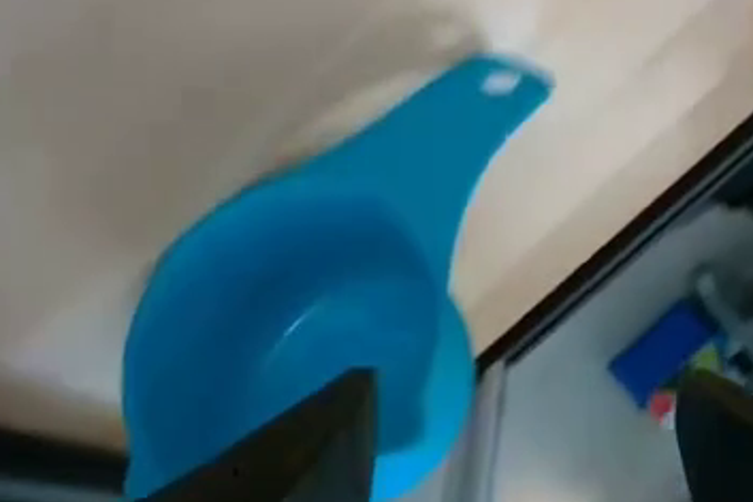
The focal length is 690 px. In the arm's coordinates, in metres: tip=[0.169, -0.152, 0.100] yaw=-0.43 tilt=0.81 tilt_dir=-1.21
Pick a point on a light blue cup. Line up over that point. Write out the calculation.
Light blue cup: pixel (295, 295)
Going straight down, the gripper lands at: (230, 70)
Gap right in the picture ~ -0.007 m (as if seen from straight overhead; perspective puts the point's pixel right of the landing spot)
Gap up in the picture ~ -0.059 m
Picture right, in the arm's axes = (cos(yaw), sin(yaw)) = (cos(-0.43), sin(-0.43)) = (0.909, -0.417)
Picture up, in the arm's axes = (-sin(yaw), cos(yaw)) = (0.417, 0.909)
Move = gap right * picture right + gap up * picture up = -0.007 * (0.909, -0.417) + (-0.059) * (0.417, 0.909) = (-0.031, -0.051) m
New position = tip + move = (0.169, -0.152) + (-0.031, -0.051) = (0.138, -0.203) m
Distance to move = sqrt((-0.031)**2 + (-0.051)**2) = 0.060 m
Lined up before the move (within 0.02 m)? 0.060 >= 0.02, so no
